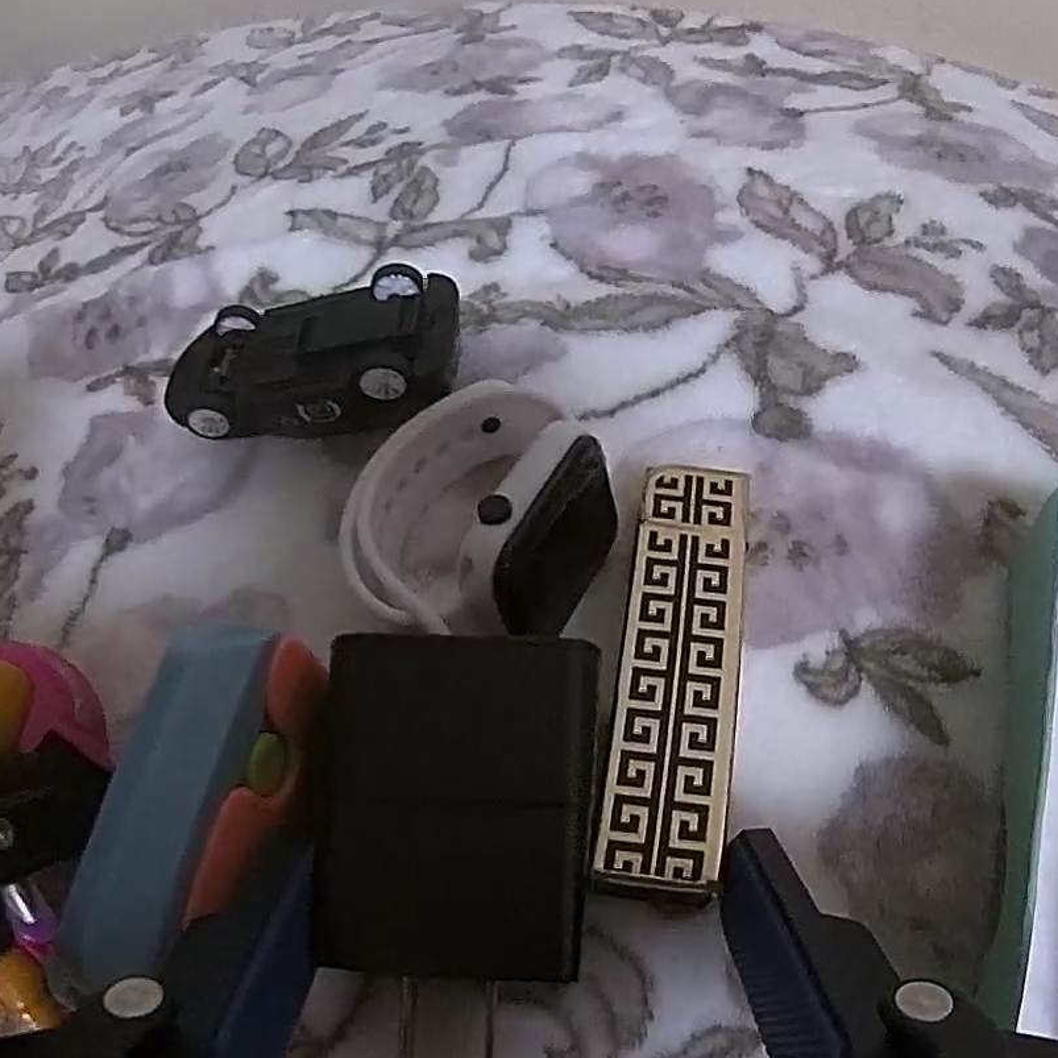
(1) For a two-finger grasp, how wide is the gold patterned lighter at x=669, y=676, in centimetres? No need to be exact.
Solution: 2 cm.
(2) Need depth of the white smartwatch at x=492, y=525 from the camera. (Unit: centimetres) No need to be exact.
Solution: 13 cm.
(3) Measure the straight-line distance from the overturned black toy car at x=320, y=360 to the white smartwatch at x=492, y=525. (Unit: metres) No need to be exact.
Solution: 0.07 m.
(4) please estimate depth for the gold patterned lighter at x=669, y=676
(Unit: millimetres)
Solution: 129 mm.
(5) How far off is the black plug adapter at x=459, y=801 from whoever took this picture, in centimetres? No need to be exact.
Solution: 11 cm.
